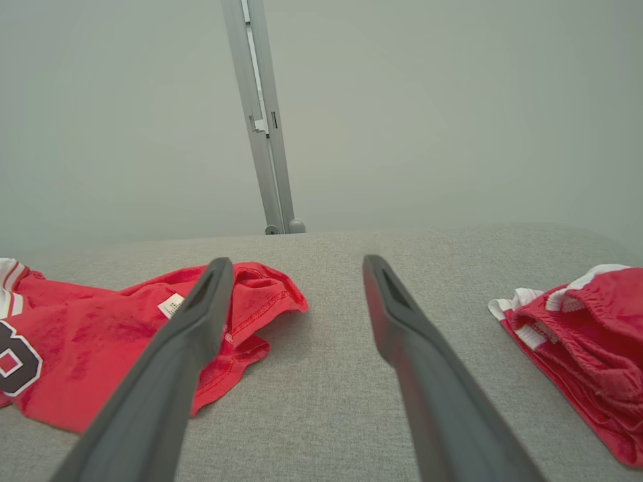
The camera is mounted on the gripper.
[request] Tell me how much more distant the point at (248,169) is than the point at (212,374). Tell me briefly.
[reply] 19.4 inches behind.
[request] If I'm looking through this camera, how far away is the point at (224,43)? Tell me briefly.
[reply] 25.0 inches.
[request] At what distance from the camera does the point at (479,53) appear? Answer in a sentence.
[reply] The point at (479,53) sits about 24.9 inches away.
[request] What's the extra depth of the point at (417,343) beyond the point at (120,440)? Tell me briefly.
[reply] Roughly 1.2 inches.
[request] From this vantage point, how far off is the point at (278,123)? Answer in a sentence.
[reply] The point at (278,123) sits about 28.2 inches away.
